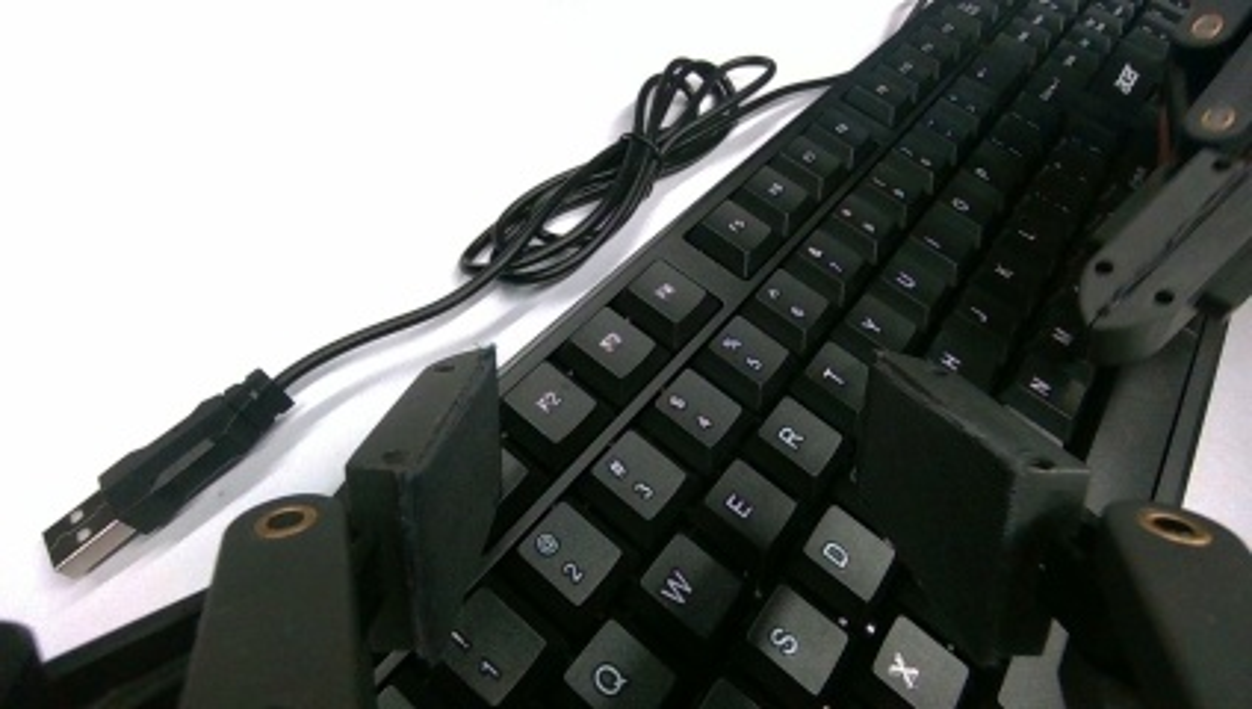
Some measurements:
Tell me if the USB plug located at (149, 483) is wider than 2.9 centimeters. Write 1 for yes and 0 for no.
0
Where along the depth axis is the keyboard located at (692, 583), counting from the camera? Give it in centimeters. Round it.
I'd say 11 centimeters.
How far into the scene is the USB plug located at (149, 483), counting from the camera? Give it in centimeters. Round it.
Looks like 12 centimeters.
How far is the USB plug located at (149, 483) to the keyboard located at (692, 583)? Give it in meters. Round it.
Best guess: 0.10 meters.
